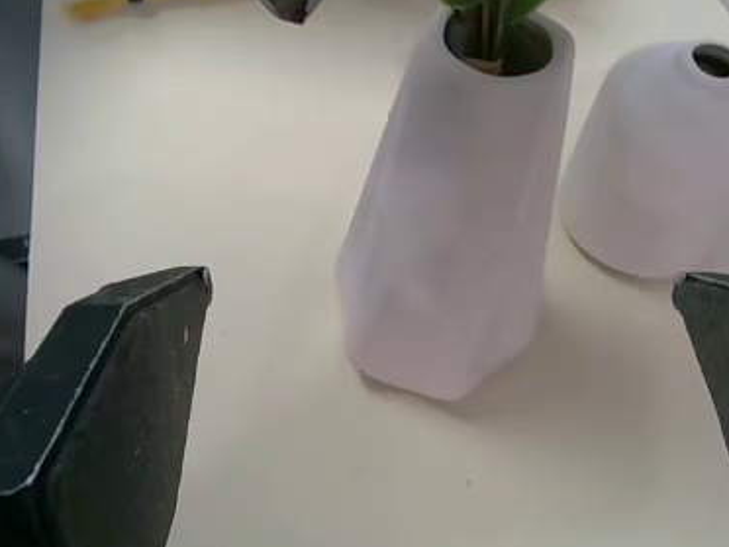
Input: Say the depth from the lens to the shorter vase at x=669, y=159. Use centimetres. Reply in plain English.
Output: The distance from the camera to the shorter vase at x=669, y=159 is 28 centimetres.
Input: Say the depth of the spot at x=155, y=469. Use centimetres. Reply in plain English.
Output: The distance from the camera to the spot at x=155, y=469 is 8 centimetres.
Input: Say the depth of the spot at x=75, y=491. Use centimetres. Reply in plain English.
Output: The distance from the camera to the spot at x=75, y=491 is 6 centimetres.
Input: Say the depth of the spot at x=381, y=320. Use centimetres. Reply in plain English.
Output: The distance from the camera to the spot at x=381, y=320 is 27 centimetres.
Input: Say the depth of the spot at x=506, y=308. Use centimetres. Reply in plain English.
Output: The distance from the camera to the spot at x=506, y=308 is 26 centimetres.
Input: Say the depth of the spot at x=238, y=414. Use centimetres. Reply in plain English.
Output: The distance from the camera to the spot at x=238, y=414 is 28 centimetres.
